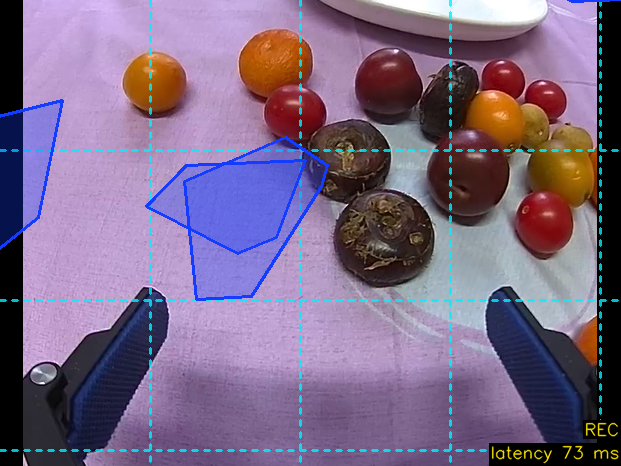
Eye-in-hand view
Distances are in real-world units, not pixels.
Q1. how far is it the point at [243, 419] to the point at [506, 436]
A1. 10.1 centimetres

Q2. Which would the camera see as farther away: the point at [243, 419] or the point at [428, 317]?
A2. the point at [428, 317]

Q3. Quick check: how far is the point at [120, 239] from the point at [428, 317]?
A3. 14.2 centimetres

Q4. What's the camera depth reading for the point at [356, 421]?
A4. 13.2 centimetres

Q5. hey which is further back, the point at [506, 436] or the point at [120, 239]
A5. the point at [120, 239]

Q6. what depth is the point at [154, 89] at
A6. 19.7 centimetres

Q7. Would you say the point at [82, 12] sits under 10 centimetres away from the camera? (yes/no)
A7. no

